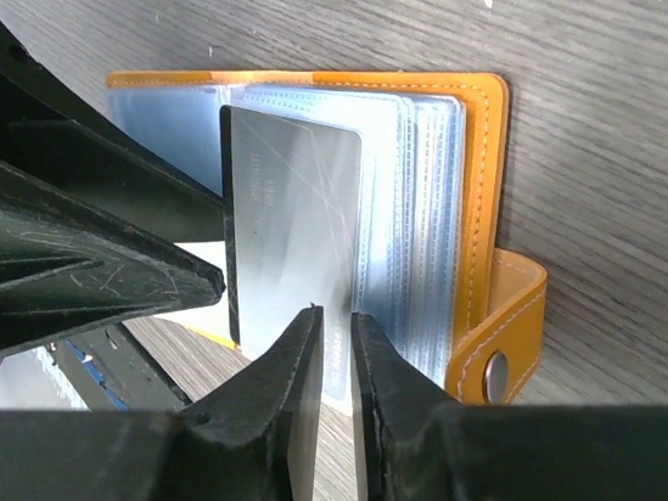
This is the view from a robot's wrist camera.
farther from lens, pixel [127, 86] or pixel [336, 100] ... pixel [127, 86]
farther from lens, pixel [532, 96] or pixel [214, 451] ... pixel [532, 96]
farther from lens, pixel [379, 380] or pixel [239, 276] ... pixel [239, 276]
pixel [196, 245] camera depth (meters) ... 0.183
